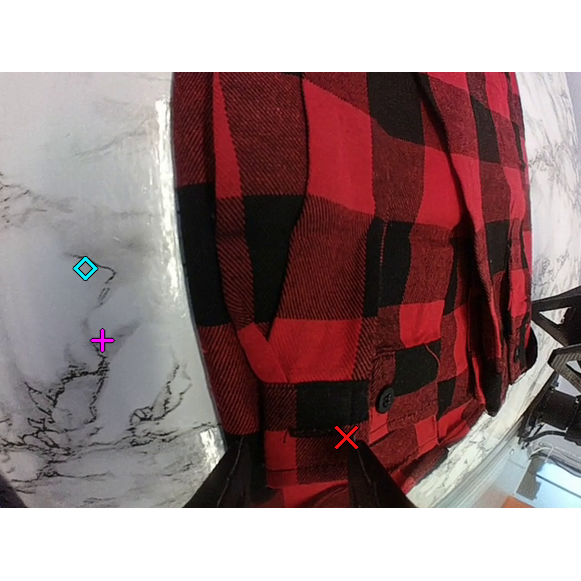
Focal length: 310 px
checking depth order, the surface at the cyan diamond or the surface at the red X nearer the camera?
the surface at the cyan diamond
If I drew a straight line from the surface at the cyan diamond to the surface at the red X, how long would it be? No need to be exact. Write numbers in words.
ten centimetres
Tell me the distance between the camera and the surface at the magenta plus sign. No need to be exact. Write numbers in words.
eight centimetres
